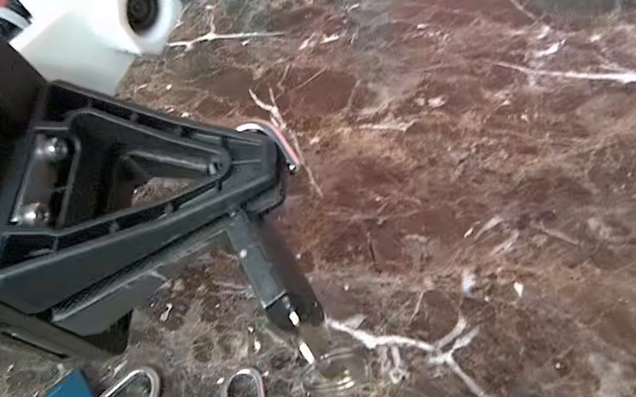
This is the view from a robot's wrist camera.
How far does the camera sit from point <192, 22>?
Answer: 67.4 cm
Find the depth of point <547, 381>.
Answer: 30.5 cm
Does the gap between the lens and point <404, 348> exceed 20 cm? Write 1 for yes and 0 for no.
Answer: 1
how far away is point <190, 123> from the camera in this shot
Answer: 17.8 cm
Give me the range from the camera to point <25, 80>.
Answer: 17.5 cm
